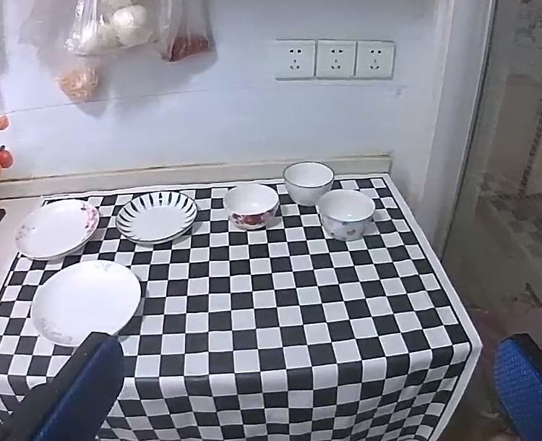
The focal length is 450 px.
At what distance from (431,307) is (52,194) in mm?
962

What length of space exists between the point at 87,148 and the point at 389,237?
0.764m

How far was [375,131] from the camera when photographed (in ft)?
3.624

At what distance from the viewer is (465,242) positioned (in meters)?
0.997

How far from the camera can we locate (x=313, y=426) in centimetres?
80.2

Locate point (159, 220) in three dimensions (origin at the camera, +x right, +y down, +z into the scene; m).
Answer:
(-0.254, 0.000, 0.992)

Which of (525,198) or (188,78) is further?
(188,78)

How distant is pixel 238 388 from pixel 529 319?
1.819ft

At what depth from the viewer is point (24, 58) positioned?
89.3 centimetres

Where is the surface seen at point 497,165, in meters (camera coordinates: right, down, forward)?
(0.469, -0.115, 0.840)

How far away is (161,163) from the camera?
1.102 metres

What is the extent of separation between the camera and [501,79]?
782 mm

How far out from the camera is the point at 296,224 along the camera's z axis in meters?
1.001

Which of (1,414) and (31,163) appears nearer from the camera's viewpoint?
(1,414)

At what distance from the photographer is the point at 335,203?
1.017 metres

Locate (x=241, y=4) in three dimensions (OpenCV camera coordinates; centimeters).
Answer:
(-7.4, -46.8, 89.6)

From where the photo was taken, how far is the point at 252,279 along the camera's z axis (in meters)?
0.869

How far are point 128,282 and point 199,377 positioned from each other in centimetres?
25.0

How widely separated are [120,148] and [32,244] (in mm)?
321

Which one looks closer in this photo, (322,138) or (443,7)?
(443,7)

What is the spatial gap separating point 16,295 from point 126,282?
24.8cm
